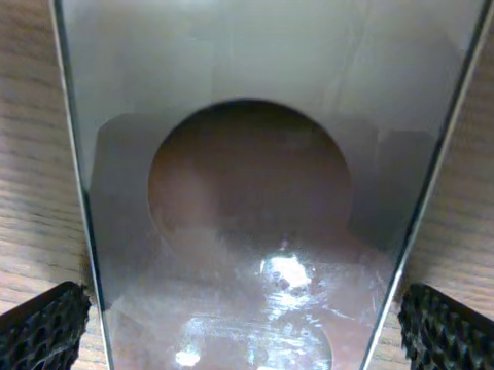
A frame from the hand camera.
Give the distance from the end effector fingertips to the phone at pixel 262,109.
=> Close to 5.6 centimetres.
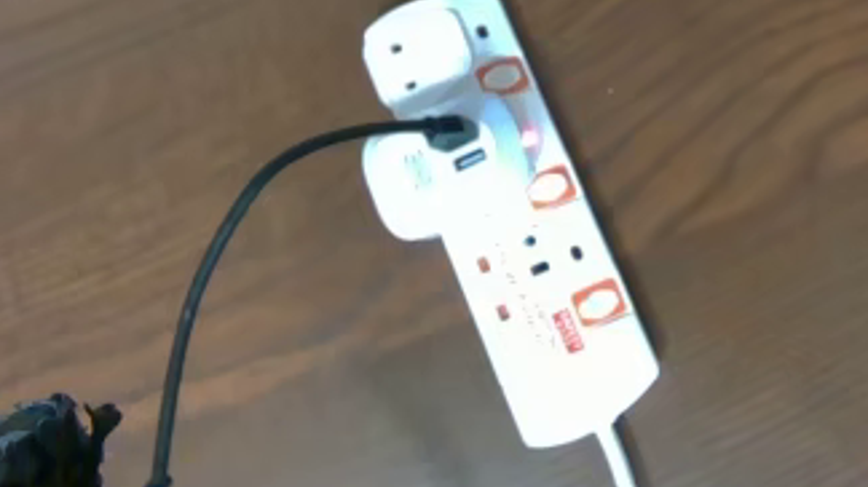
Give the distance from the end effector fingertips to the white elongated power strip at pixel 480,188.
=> Close to 26.4 centimetres.
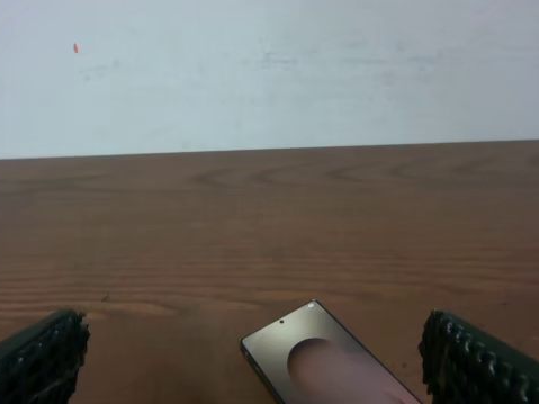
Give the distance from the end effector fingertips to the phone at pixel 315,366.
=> Close to 18.7 centimetres.
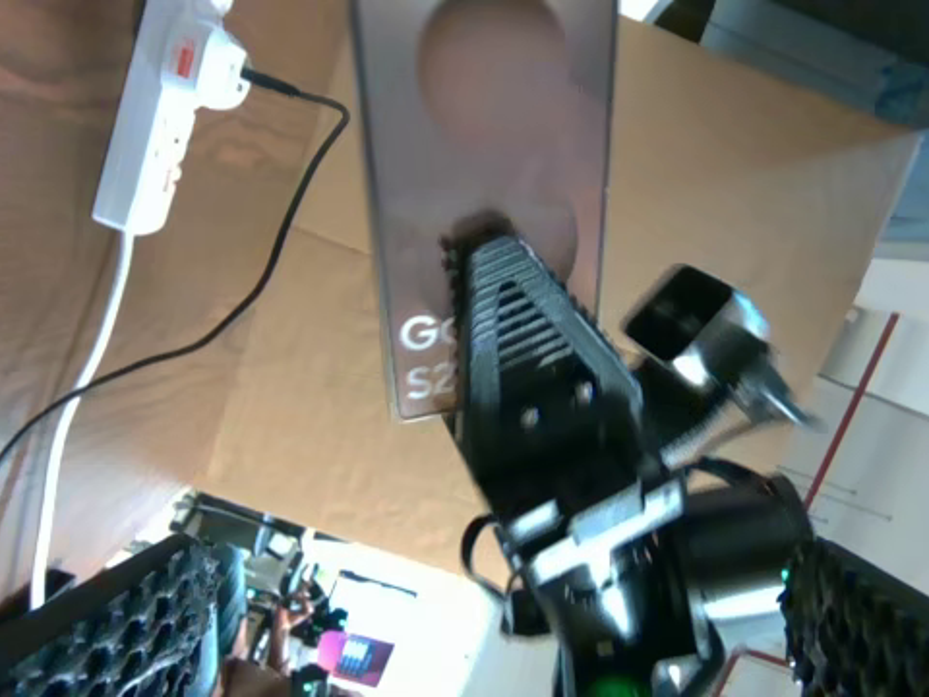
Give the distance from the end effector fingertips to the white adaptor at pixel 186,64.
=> Close to 41.8 centimetres.
